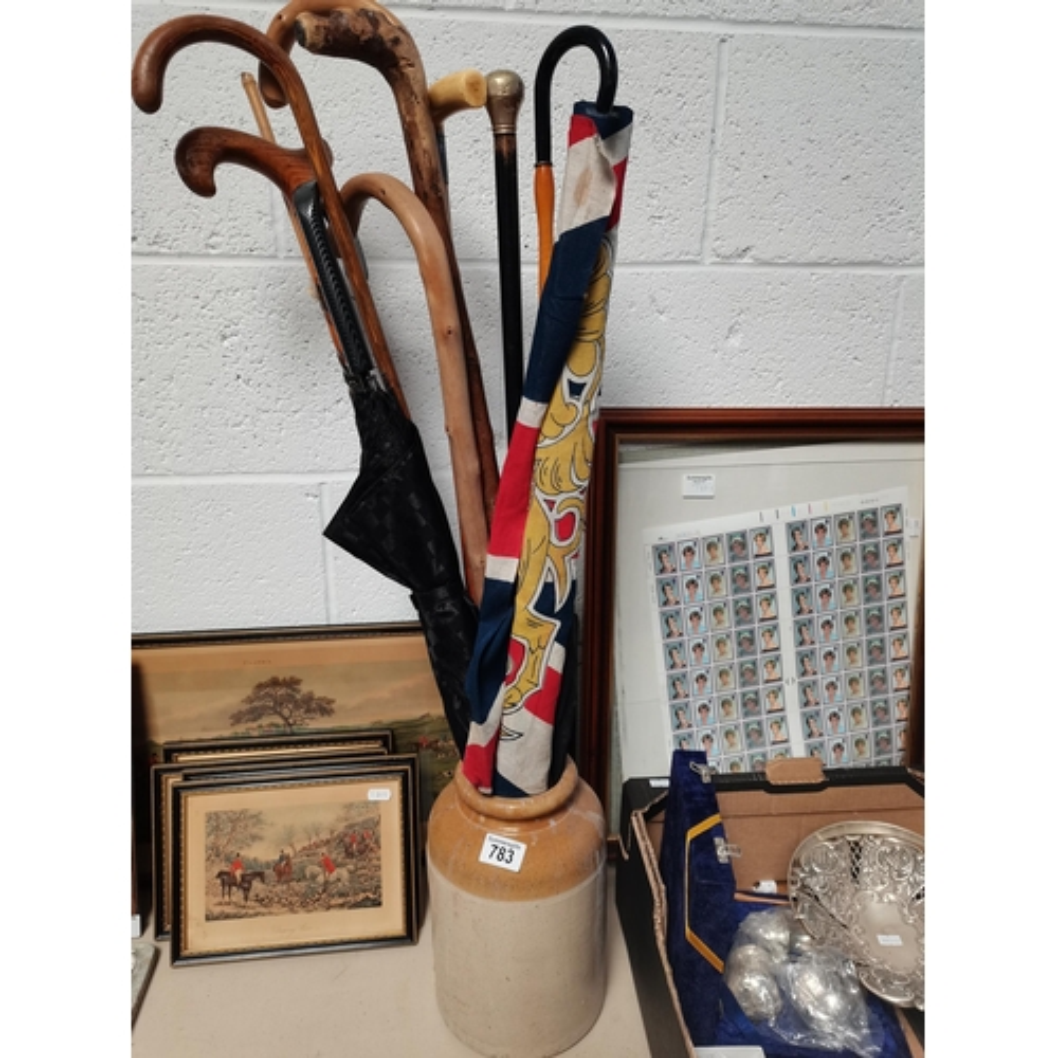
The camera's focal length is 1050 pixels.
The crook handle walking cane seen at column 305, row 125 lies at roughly 99 cm from the camera.
